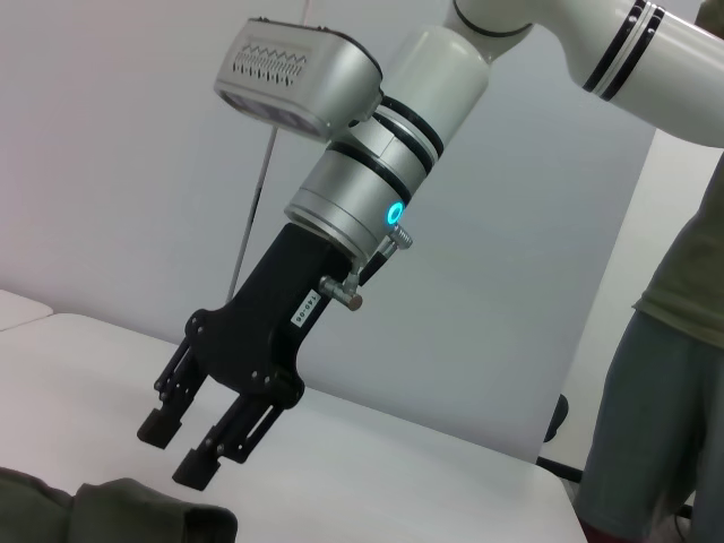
* **the person at (x=668, y=375) depth value (metres):** 0.887
* **the surface at (x=60, y=235) z-depth (metres):** 0.810
* **the surface at (x=615, y=218) depth estimate (metres):** 0.753
* **range the surface at (x=584, y=364) to the person at (x=668, y=375) (metres):** 1.560
* **camera-to-surface at (x=584, y=364) distance (metres):** 2.386
